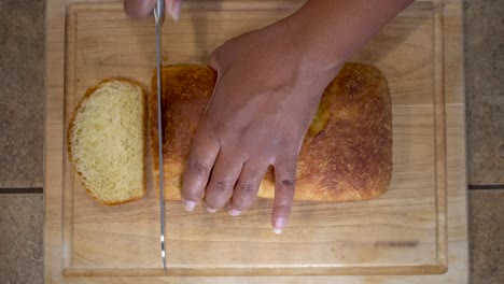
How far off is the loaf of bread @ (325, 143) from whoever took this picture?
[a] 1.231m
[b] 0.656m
[b]
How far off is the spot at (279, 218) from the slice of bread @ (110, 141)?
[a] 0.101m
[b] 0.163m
[b]
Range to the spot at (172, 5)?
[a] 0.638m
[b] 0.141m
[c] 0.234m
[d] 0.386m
[a]
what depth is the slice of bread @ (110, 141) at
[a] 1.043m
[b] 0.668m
[b]
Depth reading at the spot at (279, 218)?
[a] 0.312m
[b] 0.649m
[b]
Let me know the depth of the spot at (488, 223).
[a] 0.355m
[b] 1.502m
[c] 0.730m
[c]
